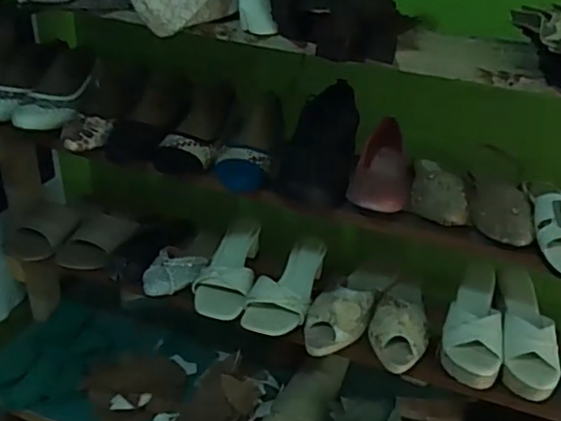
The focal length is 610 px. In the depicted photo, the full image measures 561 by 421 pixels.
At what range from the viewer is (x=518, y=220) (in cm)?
76.0

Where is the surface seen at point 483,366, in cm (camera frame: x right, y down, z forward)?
(28.1, 21.6, 84.9)

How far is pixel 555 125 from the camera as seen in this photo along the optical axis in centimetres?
94.5

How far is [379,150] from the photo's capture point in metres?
0.965

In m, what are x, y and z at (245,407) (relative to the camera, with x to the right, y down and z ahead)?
(-0.060, 0.340, 1.056)

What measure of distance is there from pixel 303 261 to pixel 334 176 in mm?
228

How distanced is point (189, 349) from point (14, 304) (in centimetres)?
37.4

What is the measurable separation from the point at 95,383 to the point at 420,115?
2.420 ft

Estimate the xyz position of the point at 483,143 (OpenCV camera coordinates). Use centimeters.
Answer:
(32.9, -10.8, 99.3)

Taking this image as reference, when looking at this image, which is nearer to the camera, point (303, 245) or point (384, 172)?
point (384, 172)

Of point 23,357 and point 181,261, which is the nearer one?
point 181,261

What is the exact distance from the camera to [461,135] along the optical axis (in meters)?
1.004

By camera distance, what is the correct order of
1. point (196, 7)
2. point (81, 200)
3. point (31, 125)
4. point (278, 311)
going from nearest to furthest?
1. point (196, 7)
2. point (31, 125)
3. point (278, 311)
4. point (81, 200)

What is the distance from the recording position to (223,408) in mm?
1030

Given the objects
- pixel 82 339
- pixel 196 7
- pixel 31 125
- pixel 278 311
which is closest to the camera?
pixel 196 7

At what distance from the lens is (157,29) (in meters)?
0.713

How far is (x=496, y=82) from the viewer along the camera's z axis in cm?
69.7

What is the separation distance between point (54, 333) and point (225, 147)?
580mm

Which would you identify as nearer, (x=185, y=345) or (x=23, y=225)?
(x=23, y=225)

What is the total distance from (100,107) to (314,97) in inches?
12.69

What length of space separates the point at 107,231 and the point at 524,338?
2.295ft

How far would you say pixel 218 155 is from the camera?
0.857 meters

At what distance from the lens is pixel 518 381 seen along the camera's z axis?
851 mm
